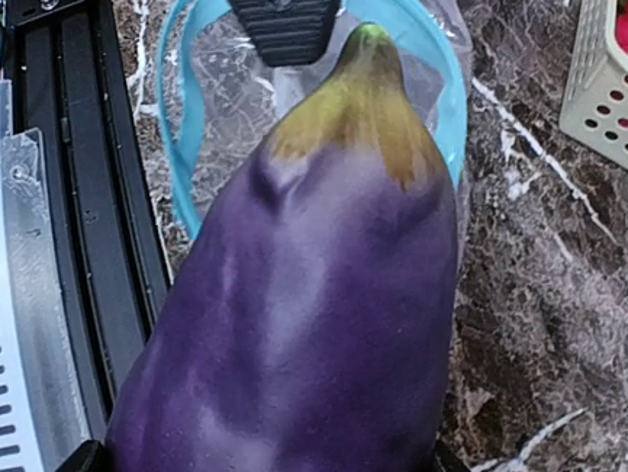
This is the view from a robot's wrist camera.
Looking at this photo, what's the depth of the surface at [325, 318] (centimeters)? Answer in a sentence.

In camera coordinates, the surface at [325, 318] has a depth of 7.2 cm.

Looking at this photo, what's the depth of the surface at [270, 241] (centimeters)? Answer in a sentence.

In camera coordinates, the surface at [270, 241] has a depth of 7.4 cm.

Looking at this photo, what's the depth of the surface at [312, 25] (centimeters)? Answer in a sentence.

In camera coordinates, the surface at [312, 25] has a depth of 10.8 cm.

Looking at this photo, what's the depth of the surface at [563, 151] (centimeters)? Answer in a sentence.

In camera coordinates, the surface at [563, 151] has a depth of 27.3 cm.

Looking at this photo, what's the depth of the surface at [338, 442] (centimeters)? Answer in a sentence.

In camera coordinates, the surface at [338, 442] has a depth of 7.2 cm.

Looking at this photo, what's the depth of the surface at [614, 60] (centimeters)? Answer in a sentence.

In camera coordinates, the surface at [614, 60] has a depth of 19.7 cm.

